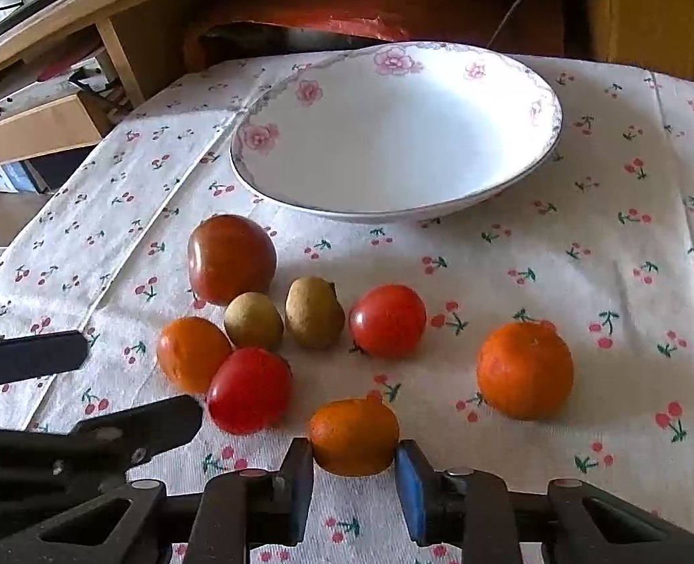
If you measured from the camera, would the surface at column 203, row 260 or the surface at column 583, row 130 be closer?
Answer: the surface at column 203, row 260
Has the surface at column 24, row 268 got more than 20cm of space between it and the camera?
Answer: yes
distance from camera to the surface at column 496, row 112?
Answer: 27.7cm
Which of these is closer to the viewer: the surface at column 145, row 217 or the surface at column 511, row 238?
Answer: the surface at column 511, row 238
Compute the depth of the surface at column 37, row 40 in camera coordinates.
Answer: 34.2cm
